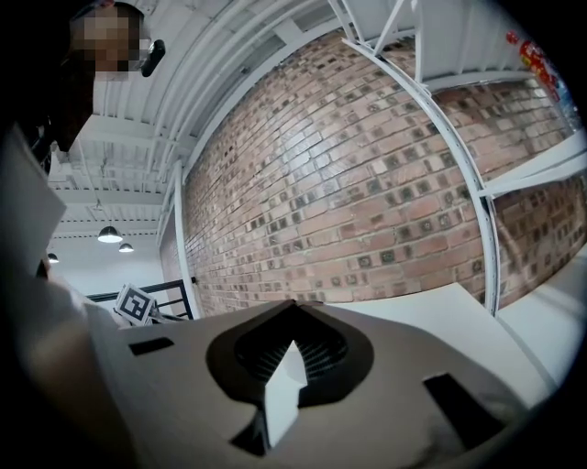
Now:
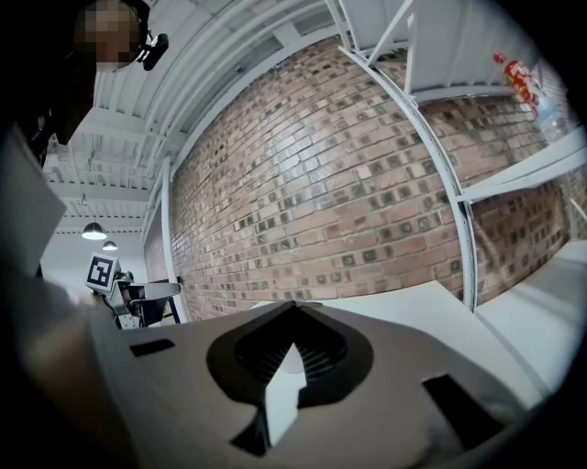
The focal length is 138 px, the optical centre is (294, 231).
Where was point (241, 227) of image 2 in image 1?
[253, 228]
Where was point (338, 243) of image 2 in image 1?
[354, 243]
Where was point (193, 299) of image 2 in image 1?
[207, 299]
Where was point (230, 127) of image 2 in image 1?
[238, 128]
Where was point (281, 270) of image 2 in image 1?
[294, 272]
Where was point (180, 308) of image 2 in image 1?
[194, 308]
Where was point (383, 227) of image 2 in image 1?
[402, 226]
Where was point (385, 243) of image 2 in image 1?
[404, 242]
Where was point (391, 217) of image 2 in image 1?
[410, 215]
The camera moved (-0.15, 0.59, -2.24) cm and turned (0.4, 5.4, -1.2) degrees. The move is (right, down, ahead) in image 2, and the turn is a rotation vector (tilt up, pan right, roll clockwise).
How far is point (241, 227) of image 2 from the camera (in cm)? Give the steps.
In image 1: (253, 228)
Lens distortion: small
With the camera's turn undone = (253, 228) rotated by (-0.4, -5.4, 1.2) degrees = (238, 228)
Shift in x = 238 - 241 = -3 px, too small to triangulate
Depth by eye ~ 78.2 cm
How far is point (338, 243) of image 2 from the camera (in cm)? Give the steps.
In image 1: (354, 243)
Lens distortion: small
With the camera's turn undone = (354, 243) rotated by (-0.4, -5.4, 1.2) degrees = (339, 245)
Shift in y = 245 - 243 = 2 px, too small to triangulate
Depth by eye ~ 51.9 cm
